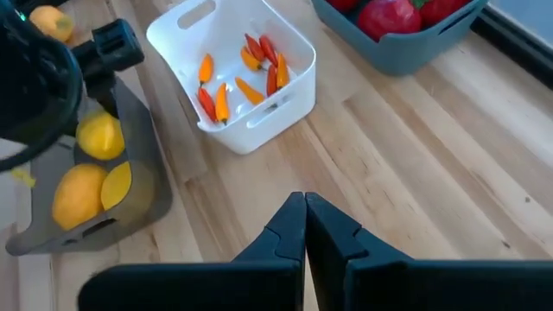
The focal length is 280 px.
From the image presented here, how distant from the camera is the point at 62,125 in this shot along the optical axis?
213 millimetres

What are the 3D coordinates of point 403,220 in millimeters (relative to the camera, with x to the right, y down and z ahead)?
(121, 64, 275)

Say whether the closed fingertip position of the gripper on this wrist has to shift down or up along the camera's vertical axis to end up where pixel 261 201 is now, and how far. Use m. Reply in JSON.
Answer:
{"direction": "down", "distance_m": 0.032}

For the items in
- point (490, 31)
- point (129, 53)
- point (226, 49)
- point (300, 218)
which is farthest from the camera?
point (226, 49)

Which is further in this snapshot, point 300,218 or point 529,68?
point 529,68

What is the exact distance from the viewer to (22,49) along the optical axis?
0.686 ft

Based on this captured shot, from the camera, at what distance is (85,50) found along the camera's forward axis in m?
0.255

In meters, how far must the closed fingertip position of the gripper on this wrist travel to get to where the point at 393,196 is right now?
0.207

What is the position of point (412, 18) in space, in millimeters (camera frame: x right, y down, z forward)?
(139, -145, 294)

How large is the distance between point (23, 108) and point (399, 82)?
0.357m

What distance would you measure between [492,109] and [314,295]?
26.9 centimetres

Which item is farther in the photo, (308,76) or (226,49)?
(226,49)

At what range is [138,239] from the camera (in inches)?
12.81

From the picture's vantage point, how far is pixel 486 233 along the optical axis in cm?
25.7

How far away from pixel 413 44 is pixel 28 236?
1.388 ft

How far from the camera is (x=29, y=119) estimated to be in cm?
20.3

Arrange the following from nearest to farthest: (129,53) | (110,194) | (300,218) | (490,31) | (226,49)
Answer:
(300,218), (129,53), (110,194), (490,31), (226,49)

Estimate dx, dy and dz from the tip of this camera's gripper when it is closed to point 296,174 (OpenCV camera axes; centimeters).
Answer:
(0.7, 0.2, 20.7)

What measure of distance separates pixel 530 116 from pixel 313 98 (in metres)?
0.225

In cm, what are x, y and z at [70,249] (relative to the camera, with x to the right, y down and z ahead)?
(-21.7, 9.6, 28.5)

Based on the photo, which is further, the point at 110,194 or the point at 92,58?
the point at 110,194

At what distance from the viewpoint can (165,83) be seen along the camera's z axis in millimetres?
412

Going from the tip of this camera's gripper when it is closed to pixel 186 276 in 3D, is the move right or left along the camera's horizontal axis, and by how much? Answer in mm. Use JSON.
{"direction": "left", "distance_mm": 22}

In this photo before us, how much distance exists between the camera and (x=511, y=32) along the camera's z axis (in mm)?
308

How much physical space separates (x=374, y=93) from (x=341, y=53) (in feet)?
0.244

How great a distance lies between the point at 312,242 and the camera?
0.087 meters

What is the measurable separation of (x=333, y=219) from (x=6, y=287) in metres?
0.453
